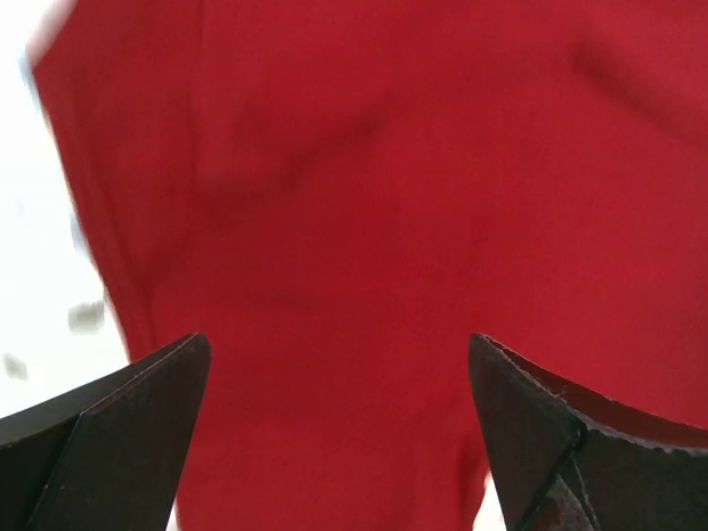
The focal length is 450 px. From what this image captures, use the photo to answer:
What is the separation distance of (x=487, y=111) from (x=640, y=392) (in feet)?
0.75

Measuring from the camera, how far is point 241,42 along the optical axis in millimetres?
210

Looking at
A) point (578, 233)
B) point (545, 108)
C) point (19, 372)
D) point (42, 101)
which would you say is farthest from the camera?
point (578, 233)

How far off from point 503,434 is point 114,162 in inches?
7.97

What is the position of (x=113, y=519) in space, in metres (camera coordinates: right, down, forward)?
(-0.049, 0.052, 0.090)

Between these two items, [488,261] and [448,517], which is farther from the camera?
[448,517]

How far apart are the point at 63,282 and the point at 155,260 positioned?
45mm

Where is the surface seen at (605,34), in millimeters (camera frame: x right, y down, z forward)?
(142, -130, 247)

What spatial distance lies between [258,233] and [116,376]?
13.6 centimetres

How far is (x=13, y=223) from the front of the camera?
0.21m

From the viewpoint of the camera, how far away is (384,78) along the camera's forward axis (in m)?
0.23

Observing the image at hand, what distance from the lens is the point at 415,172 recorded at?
0.24 meters

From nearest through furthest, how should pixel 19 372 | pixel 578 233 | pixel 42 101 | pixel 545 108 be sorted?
pixel 42 101 → pixel 19 372 → pixel 545 108 → pixel 578 233

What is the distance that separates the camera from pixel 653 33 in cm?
25.3

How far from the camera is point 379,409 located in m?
0.27

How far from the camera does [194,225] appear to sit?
0.736 ft

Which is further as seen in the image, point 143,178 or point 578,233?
point 578,233

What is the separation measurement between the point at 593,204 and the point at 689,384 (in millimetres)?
168

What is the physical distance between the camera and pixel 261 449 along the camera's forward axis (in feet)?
0.84

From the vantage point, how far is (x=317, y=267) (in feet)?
0.80

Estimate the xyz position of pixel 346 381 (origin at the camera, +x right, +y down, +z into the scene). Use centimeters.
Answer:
(-0.5, 6.8, 26.0)

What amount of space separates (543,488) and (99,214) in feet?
0.71

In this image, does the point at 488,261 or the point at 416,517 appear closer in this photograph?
the point at 488,261
